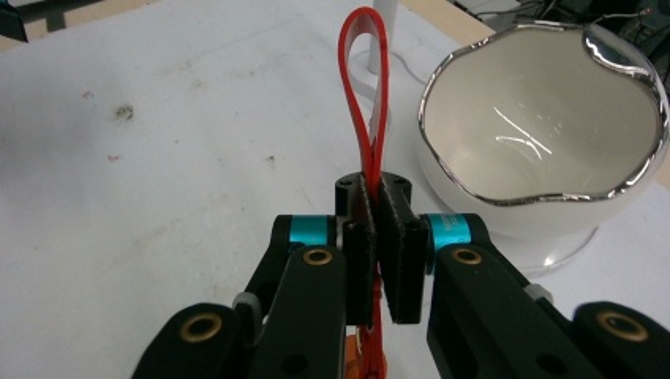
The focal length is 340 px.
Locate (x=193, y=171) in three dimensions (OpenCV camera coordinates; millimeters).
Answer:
(-117, -15, 284)

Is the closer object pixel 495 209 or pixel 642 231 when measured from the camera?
pixel 495 209

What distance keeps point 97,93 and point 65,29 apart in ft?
0.558

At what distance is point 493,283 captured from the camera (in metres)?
0.062

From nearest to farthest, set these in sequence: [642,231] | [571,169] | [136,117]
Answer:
[571,169]
[642,231]
[136,117]

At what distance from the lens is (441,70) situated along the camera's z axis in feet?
0.728

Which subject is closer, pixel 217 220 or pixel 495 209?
pixel 495 209

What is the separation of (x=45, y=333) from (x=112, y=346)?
0.153 feet

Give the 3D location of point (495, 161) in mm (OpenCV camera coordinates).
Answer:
(126, -21, 268)

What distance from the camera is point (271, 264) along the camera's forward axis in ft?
0.260

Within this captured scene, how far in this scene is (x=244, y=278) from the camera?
23.4 centimetres

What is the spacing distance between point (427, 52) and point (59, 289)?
38.1cm

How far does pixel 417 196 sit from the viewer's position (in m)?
0.251

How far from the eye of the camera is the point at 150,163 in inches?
11.41

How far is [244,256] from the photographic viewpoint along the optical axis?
242 mm

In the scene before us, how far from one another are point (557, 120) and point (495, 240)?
0.094 meters

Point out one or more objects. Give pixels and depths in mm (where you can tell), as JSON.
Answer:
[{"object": "post", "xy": [384, 16]}, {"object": "silver-rimmed bowl", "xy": [545, 125], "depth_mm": 243}, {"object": "strap", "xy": [367, 101]}]

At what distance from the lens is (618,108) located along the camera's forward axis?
0.188m
